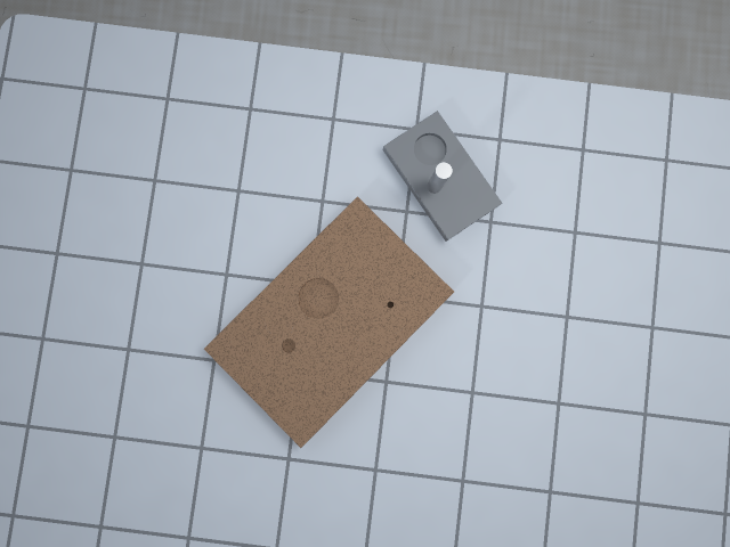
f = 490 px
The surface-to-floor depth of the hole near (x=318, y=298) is 0.3 centimeters.
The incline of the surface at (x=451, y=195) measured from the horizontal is 0 deg.
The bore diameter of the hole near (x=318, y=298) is 2.7 centimeters.
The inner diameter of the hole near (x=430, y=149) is 2.3 centimeters.
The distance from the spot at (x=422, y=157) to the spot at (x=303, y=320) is 13.9 centimeters.
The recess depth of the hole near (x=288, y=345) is 0.4 centimeters.
